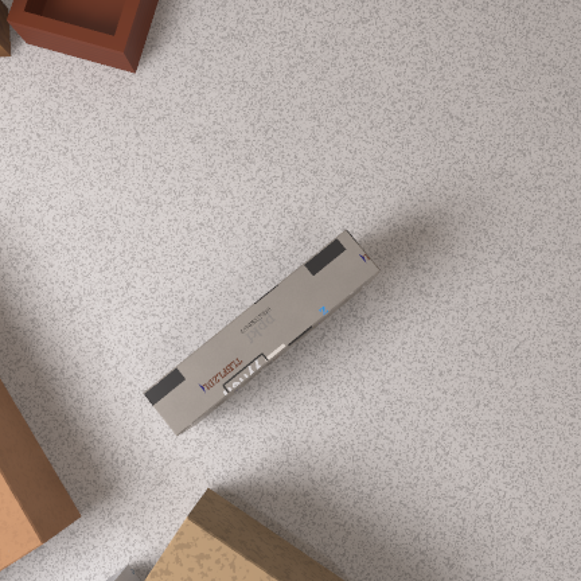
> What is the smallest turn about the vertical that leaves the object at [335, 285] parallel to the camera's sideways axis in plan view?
39°.
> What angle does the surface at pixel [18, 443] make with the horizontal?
90°.
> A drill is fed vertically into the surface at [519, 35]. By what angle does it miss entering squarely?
0°.
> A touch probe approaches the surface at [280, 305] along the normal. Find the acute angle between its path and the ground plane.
90°.
